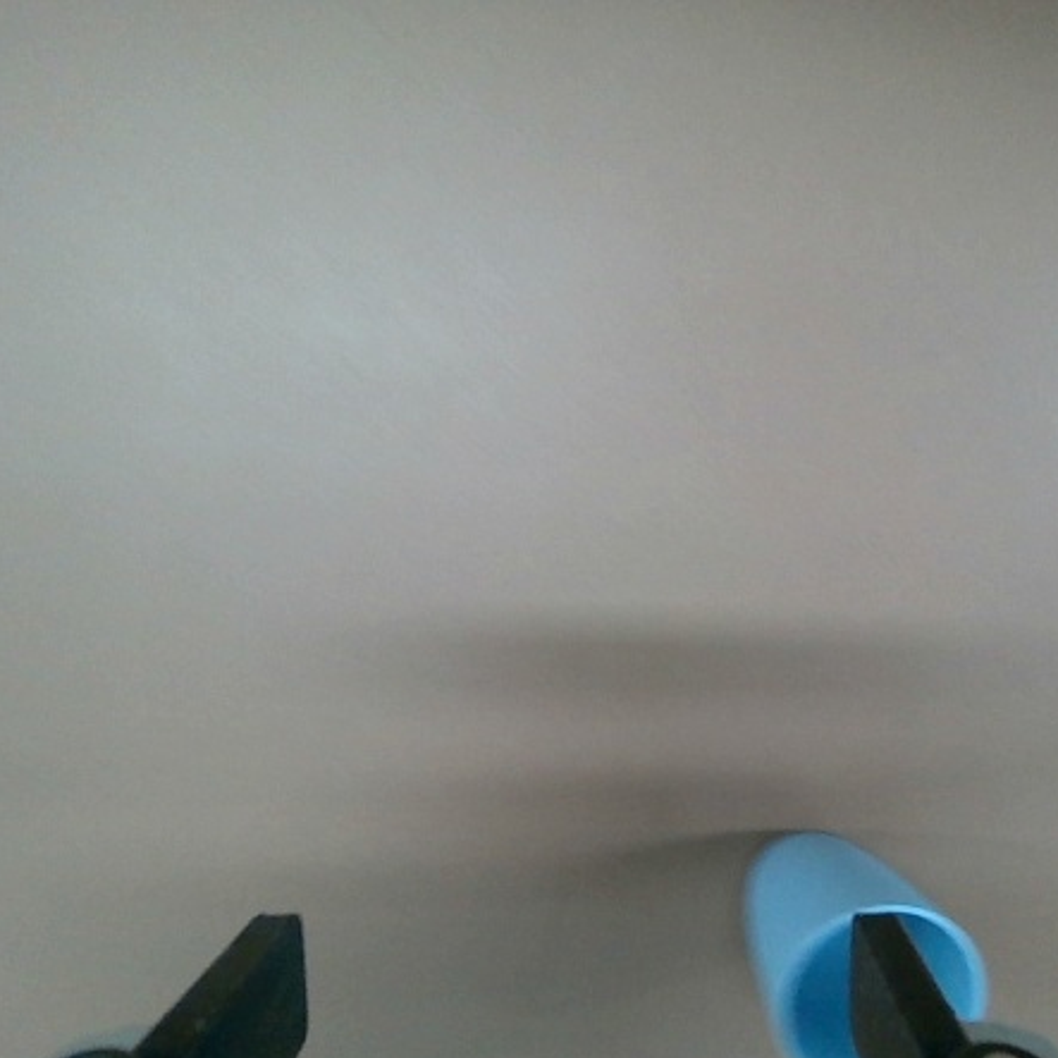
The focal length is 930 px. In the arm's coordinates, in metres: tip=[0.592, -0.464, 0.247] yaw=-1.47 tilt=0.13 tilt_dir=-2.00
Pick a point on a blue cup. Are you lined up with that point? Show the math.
Blue cup: pixel (813, 882)
Where the gripper would land: (549, 646)
Offset right in the image: about 0.100 m
Offset up in the image: about -0.089 m
Image right, in the arm's axes = (cos(yaw), sin(yaw)) = (cos(-1.47), sin(-1.47)) = (0.101, -0.995)
Image up, in the arm's axes = (-sin(yaw), cos(yaw)) = (0.995, 0.101)
Move = offset right * image right + offset up * image up = 0.100 * (0.101, -0.995) + (-0.089) * (0.995, 0.101) = (-0.078, -0.108) m
New position = tip + move = (0.592, -0.464) + (-0.078, -0.108) = (0.514, -0.572) m
Length of the move = sqrt((-0.078)^2 + (-0.108)^2) = 0.133 m
Lined up (within 0.02 m)? 0.133 >= 0.02, so no
